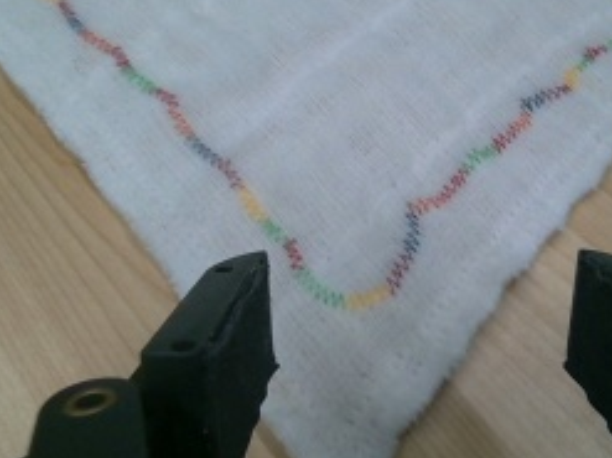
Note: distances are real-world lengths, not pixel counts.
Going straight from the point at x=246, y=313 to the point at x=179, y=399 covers 18mm.
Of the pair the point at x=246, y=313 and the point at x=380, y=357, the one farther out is the point at x=380, y=357.
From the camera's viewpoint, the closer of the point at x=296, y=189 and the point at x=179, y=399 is the point at x=179, y=399.
